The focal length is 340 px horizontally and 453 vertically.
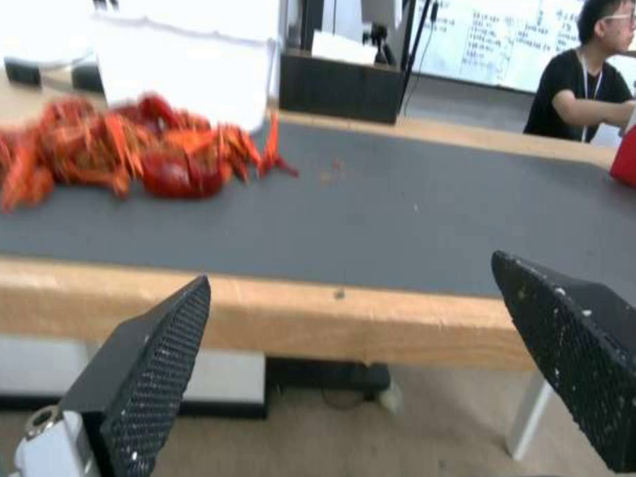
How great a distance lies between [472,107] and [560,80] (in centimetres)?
117.5

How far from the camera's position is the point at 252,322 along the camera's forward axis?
164 mm

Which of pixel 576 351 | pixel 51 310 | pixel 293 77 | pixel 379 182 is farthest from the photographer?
pixel 293 77

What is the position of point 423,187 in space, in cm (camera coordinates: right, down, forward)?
(10.7, -3.9, 34.5)

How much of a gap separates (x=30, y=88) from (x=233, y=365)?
716 mm

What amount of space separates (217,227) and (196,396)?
958mm

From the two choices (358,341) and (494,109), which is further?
(494,109)

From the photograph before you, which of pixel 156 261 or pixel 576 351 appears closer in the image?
pixel 576 351

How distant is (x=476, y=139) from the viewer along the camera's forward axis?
651 millimetres

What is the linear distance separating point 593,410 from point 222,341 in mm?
141

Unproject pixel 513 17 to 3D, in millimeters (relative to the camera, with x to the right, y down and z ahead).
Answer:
(1487, -1259, 2565)

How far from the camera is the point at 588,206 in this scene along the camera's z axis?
372mm

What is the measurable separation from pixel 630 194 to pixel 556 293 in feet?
1.66

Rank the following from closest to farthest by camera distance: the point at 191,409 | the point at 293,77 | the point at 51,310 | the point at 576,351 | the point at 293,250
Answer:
the point at 576,351 < the point at 51,310 < the point at 293,250 < the point at 293,77 < the point at 191,409

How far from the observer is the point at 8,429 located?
970 mm

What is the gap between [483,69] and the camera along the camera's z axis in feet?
8.77

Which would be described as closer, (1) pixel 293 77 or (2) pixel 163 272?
(2) pixel 163 272

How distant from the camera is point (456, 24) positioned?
2552 mm

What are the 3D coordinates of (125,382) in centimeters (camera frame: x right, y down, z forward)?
(-4.1, 2.3, 7.2)

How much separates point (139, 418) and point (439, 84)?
10.388 ft

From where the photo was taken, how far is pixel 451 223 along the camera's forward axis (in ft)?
0.90

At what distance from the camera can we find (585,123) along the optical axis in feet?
5.41

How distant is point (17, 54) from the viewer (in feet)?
2.28
